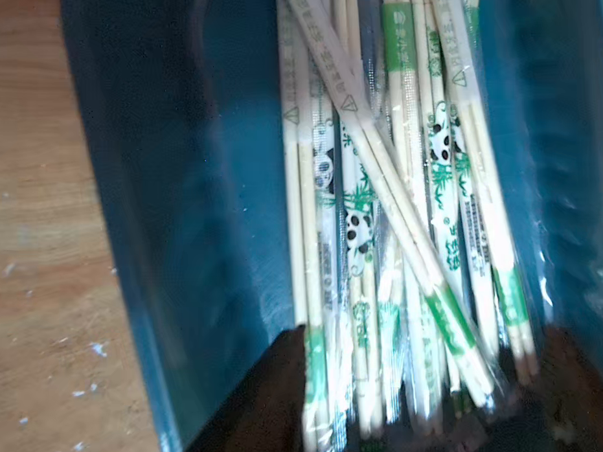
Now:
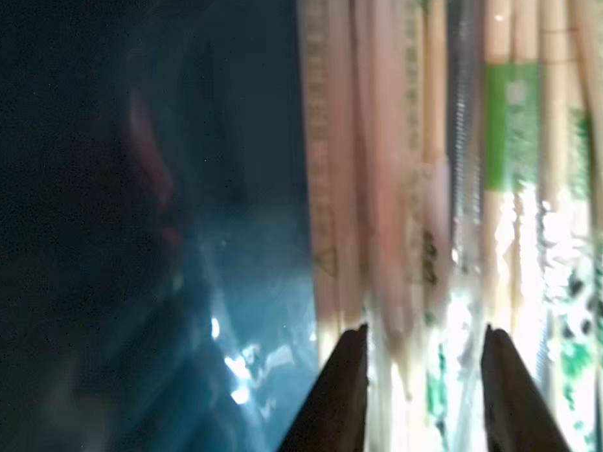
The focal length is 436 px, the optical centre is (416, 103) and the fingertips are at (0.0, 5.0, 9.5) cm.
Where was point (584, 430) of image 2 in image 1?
[450, 225]
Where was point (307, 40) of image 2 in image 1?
out of view
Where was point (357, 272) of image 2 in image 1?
[310, 117]
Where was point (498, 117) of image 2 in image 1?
[390, 31]
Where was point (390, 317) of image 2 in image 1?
[334, 136]
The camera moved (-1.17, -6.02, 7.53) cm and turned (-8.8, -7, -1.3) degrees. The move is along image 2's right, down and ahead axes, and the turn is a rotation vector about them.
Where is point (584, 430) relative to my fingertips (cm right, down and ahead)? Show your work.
Match in image 1: (450, 225)
Lens distortion: small
Without the rotation = (450, 225) rotated by (8.8, 7, 1.3) degrees = (501, 158)
Shift in y = 158 − 430 = -272 px
Pixels from centre = 158 − 103 = 55 px
Depth = (focal length × move down − pixels from centre × move ahead) / shift = (436 × (-6.02) − 55 × 7.53) / (-272) = (-2624.72 − 414.15) / (-272) = -3038.87 / (-272) = 11.2 cm
Right of the camera ≈ 4.3 cm
Down from the camera ≈ 7.9 cm
From the fingertips = (right, down, depth) − fingertips = (4.3, 7.9, 11.2) − (0.0, 5.0, 9.5) = (4.3, 2.9, 1.7) cm
Is that point where the fingertips would close? no
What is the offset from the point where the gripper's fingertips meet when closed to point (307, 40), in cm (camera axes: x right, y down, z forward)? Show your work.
Match in image 1: out of view, so can't triangulate
Depth by eye ≈ 9.4 cm
Right of the camera = (x − centre x) × depth / focal length = (307 − 416) × 9.4 / 436 = -2.4 cm
Down from the camera = (y − centre y) × depth / focal length = (40 − 103) × 9.4 / 436 = -1.4 cm
From the fingertips = (right, down, depth) − fingertips = (-2.4, -1.4, 9.4) − (0.0, 5.0, 9.5) = (-2.4, -6.4, -0.1) cm
Is that point where the fingertips would close? no
